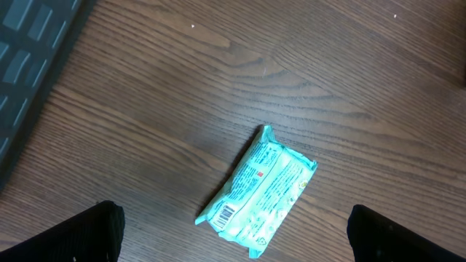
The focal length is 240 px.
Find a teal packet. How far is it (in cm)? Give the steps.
Pixel: (245, 213)
Opposite edges: (226, 239), (290, 149)
Size in the image = √((290 - 226)² + (239 - 149)²) = 110 px
Real size ≈ 11.7 cm
Distance = focal length × real size / size in the image = 240 × 11.7 / 110 = 25.5 cm
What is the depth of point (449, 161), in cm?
29.6
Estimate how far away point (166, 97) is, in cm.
25.5
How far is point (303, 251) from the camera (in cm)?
27.8
